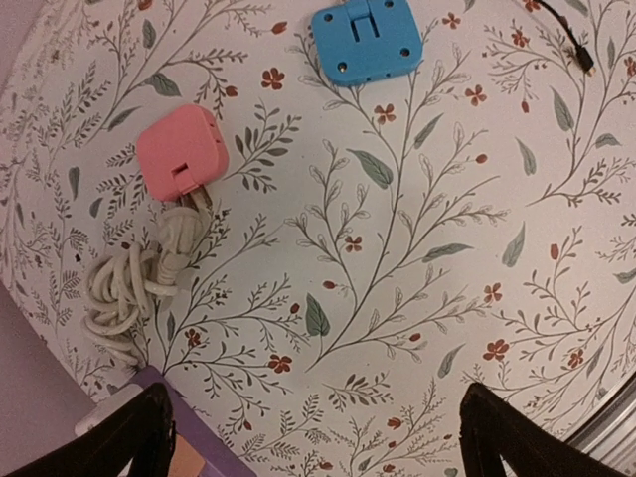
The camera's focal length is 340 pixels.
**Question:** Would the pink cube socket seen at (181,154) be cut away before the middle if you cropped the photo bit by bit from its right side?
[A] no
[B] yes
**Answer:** [A] no

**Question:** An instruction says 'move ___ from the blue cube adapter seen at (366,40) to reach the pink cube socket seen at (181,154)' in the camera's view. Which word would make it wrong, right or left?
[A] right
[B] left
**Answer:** [A] right

